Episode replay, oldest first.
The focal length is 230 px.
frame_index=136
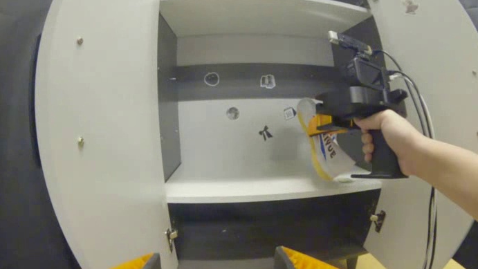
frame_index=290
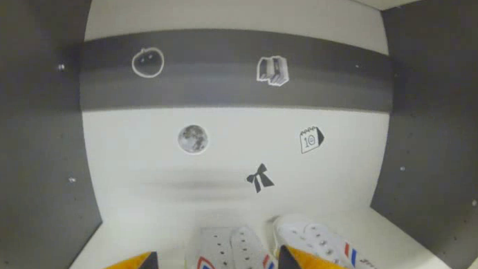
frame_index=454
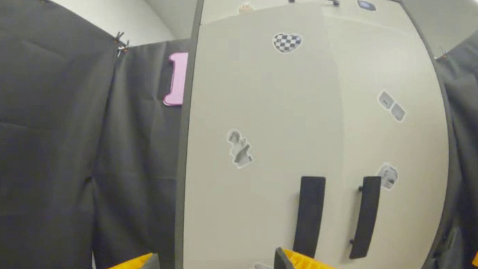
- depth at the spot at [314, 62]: 35.6cm.
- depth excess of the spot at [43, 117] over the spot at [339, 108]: 32.0cm.
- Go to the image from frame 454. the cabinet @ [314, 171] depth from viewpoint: 31.9cm.
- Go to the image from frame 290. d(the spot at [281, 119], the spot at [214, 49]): 14.0cm.
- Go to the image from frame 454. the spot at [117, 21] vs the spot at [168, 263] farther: The spot at [117, 21].
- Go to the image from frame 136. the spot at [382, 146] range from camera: 26.2cm.
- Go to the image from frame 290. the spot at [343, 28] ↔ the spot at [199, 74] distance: 24.4cm.
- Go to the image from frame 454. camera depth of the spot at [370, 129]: 32.0cm.
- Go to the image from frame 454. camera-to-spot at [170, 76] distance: 102.8cm.
